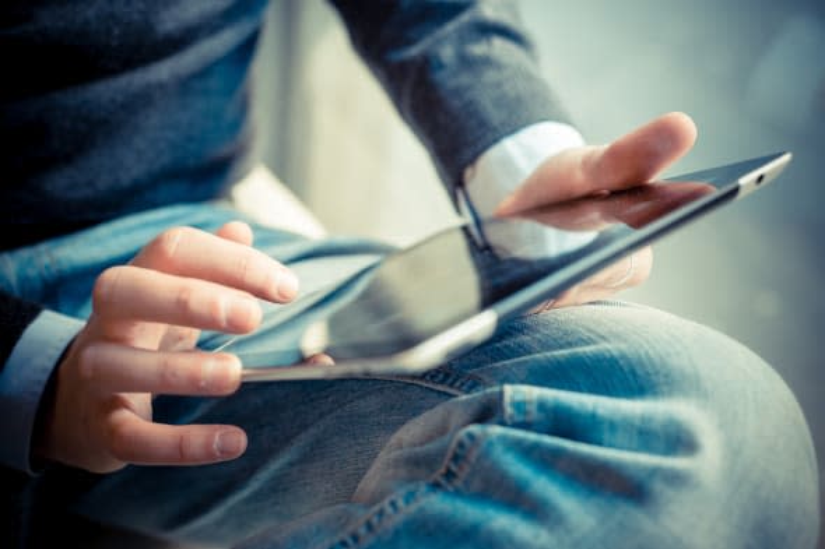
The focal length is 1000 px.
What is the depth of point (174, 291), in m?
0.399
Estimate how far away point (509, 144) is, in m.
0.551
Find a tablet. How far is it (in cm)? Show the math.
Location: (498, 274)
Edges: (246, 379), (787, 152)
Apparent span = sqrt((787 - 246)^2 + (379 - 152)^2) = 587 px
True span: about 22.0 cm
Distance from the camera = focal length * true span / apparent span = 1000 * 22.0 / 587 = 37.5 cm
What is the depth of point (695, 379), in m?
0.369
